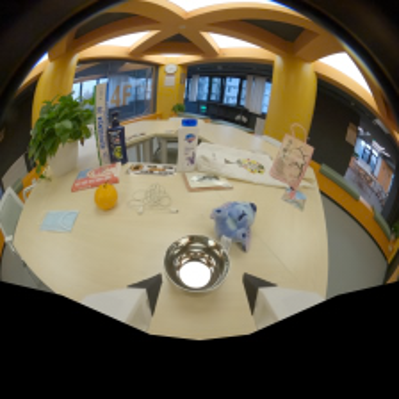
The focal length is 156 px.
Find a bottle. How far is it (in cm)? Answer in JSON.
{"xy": [188, 143], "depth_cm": 52.5}
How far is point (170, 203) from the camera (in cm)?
43.9
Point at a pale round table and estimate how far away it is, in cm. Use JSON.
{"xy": [81, 253], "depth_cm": 26.6}
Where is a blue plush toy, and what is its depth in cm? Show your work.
Pixel: (234, 221)
Edge pixels: (212, 218), (250, 227)
Apparent size = √((250 − 212)² + (227 − 218)²) = 39 px
Actual size ≈ 8.8 cm
Distance from the camera = focal length × actual size ÷ apparent size = 156 × 8.8 ÷ 39 = 35.2 cm
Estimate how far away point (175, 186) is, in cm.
51.4
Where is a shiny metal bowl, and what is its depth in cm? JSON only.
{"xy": [196, 262], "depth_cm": 26.6}
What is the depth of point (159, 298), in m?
0.231
